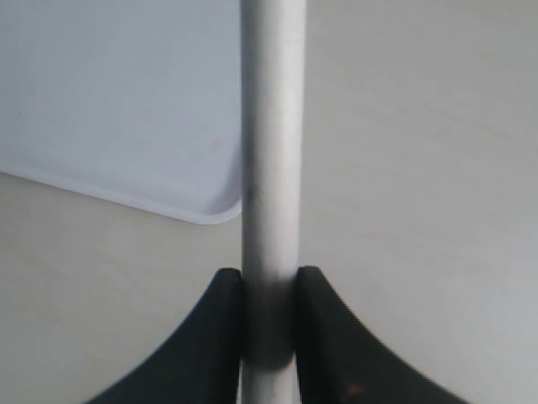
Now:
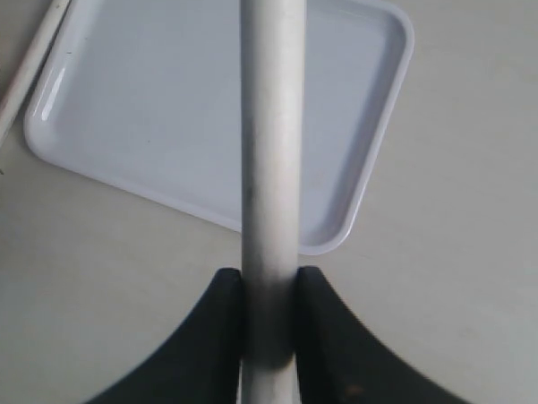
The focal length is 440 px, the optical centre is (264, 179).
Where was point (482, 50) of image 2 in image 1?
[369, 9]
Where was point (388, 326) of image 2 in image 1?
hidden
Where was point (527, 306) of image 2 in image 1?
[426, 257]
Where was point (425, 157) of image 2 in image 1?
[322, 117]
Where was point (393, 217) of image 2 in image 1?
hidden
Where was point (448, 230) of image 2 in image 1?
[348, 189]
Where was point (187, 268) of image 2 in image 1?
[74, 253]
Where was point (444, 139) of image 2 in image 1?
[339, 98]
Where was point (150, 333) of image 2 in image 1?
[35, 330]
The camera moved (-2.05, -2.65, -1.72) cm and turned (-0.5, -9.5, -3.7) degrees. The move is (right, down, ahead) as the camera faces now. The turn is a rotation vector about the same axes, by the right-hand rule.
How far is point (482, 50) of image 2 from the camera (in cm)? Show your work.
Match in image 1: (369, 9)
Lens distortion: small
Without the rotation = (369, 9) rotated by (0.5, 9.5, 3.7) degrees = (462, 5)
Disparity in y = 5 - 50 = -45 px
Pixels from centre = 5 - 179 = -174 px
Depth = (focal length × move down - pixels from centre × move ahead) / disparity = (440 × (-2.65) - (-174) × (-1.72)) / (-45) = (-1166 - 299.28) / (-45) = -1465.28 / (-45) = 32.6 cm
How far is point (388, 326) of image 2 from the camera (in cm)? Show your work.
Match in image 1: hidden, so can't triangulate
Estimated depth ≈ 30.8 cm
